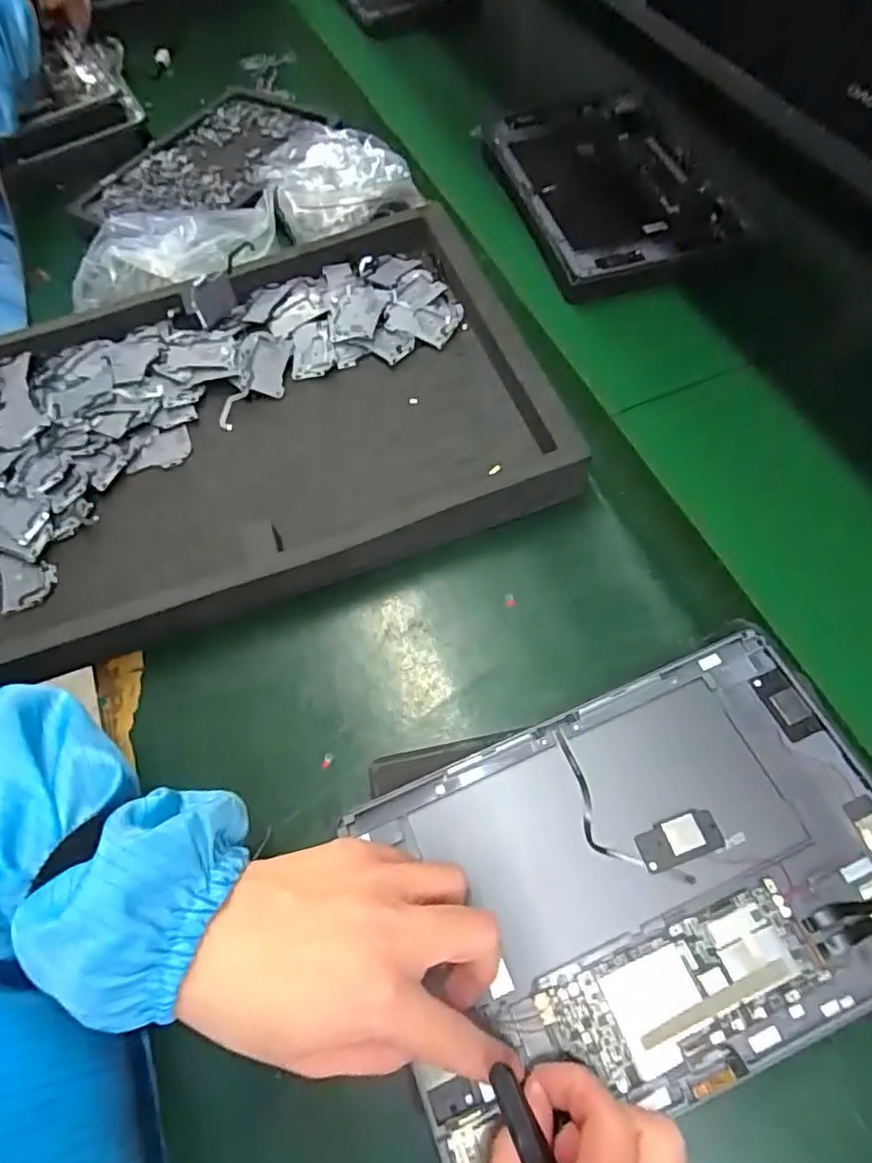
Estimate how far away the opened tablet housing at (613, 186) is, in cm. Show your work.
Edge pixels: (483, 138), (744, 235)
Actual size: about 26.4 cm
Size in pixels = sqrt((744 - 483)^2 + (235 - 138)^2) = 278 px
Focal length: about 610 px
Distance = focal length * actual size / size in pixels = 610 * 26.4 / 278 = 57.9 cm
